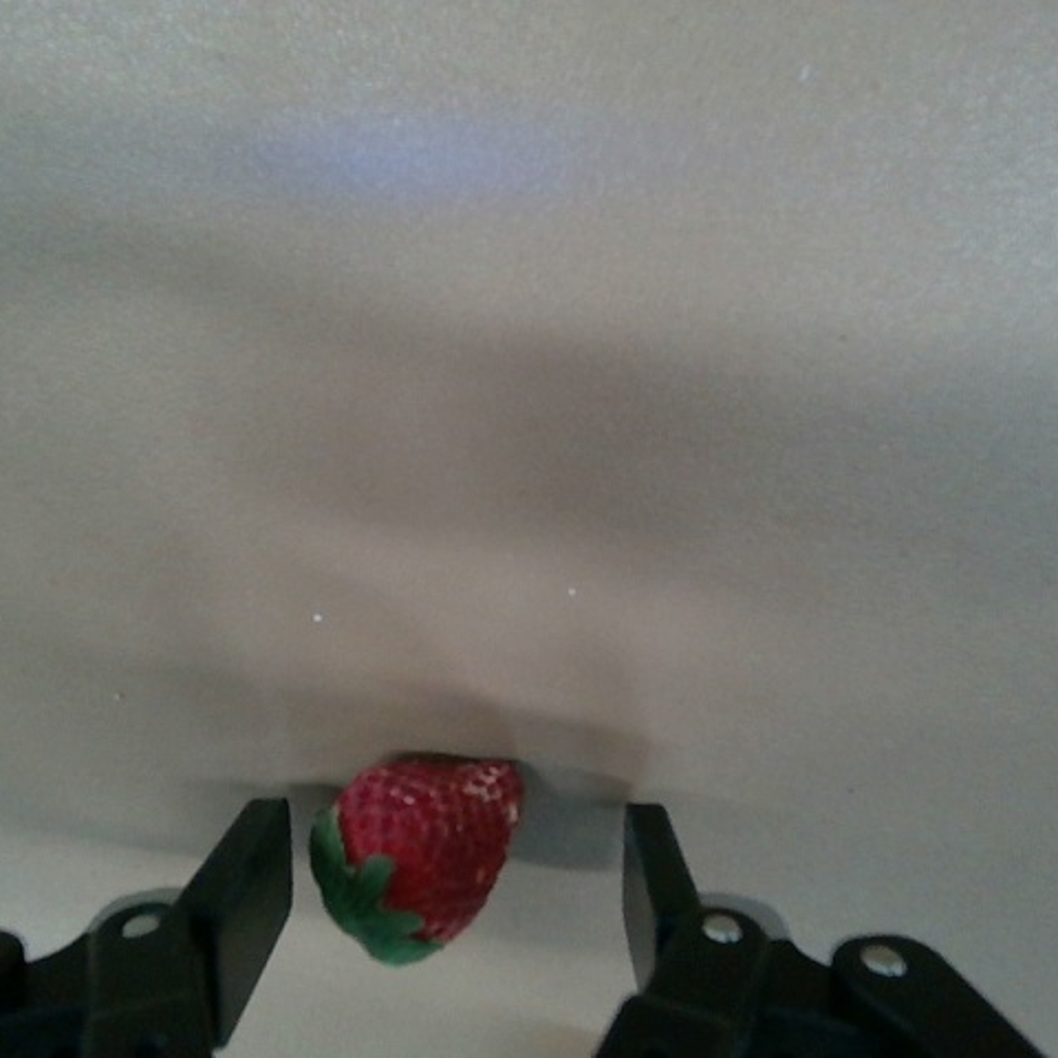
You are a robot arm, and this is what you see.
In this image, the depth of the strawberry at [408, 849] is roughly 5 inches.
